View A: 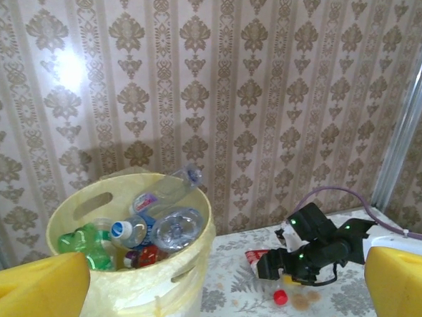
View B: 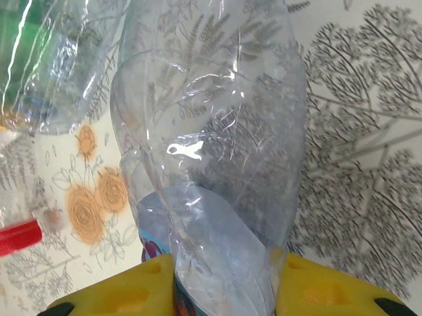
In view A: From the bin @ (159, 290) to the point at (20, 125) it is 45.2 centimeters.
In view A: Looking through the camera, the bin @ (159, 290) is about 38.7 centimeters away.
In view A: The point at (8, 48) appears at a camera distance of 52.0 centimeters.
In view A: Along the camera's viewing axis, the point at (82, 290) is 9.2 centimeters out.
